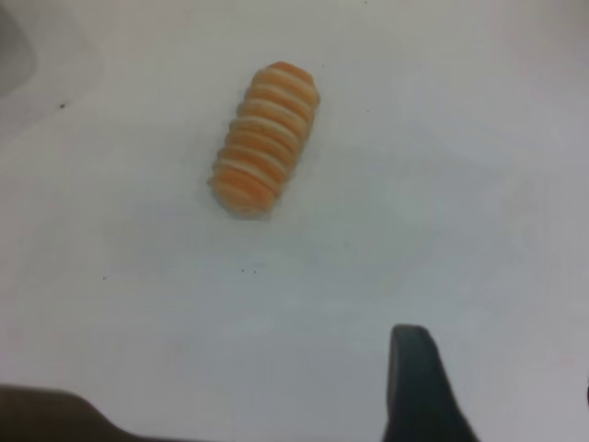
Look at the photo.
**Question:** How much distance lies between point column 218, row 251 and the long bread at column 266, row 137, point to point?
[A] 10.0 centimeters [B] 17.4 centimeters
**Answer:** A

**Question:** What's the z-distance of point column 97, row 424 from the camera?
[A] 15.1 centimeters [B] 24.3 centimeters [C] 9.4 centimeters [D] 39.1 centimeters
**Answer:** D

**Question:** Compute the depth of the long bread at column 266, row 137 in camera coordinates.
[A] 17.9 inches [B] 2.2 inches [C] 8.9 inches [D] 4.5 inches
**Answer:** A

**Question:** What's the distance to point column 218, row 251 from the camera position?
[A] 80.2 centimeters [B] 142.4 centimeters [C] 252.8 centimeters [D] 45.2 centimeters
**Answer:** D

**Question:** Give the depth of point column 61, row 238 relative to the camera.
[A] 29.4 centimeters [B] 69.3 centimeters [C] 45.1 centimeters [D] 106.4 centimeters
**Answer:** C

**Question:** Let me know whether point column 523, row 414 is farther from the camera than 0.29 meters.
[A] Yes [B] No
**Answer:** A

